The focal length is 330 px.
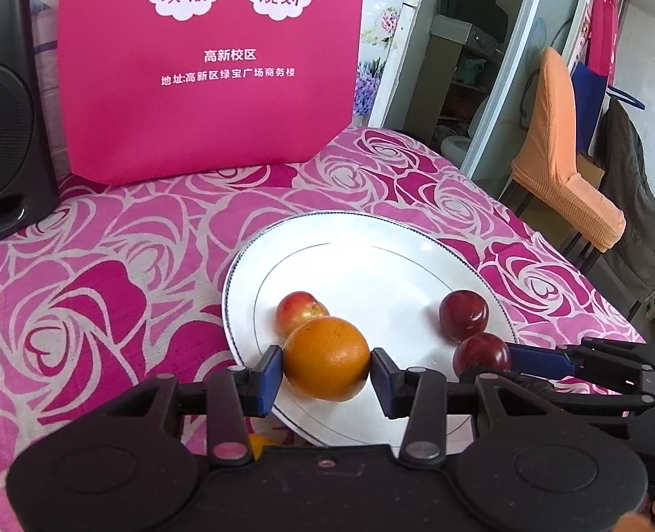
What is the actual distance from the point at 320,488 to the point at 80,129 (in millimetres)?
283

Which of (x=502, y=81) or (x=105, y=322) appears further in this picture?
(x=502, y=81)

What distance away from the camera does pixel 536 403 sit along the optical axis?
7.1cm

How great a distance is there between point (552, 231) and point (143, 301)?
1484mm

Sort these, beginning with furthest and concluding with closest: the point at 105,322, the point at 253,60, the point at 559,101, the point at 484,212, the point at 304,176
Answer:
the point at 559,101 > the point at 484,212 > the point at 304,176 > the point at 253,60 > the point at 105,322

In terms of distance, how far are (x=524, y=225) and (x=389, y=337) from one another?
0.296 m

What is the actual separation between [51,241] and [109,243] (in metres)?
0.061

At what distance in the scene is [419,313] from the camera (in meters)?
0.233

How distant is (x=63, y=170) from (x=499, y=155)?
3.775 feet

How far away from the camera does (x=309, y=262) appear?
0.786 feet

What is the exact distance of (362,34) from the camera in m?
0.408

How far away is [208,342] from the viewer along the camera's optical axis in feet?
0.586

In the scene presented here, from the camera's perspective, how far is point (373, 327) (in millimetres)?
214

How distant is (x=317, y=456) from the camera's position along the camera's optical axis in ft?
0.190

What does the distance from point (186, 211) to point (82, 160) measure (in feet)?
0.350

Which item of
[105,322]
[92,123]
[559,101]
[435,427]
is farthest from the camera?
[559,101]

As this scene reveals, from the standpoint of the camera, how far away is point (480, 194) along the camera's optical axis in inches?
16.22

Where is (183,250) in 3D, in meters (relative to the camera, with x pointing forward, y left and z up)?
(0.222, 0.105, 0.012)

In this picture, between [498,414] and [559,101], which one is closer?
[498,414]

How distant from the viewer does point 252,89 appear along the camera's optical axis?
0.874 ft

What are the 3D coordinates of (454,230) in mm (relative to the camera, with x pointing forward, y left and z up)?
(329, -135, 38)

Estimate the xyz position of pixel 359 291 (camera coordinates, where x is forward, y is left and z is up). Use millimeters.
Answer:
(234, -23, -19)
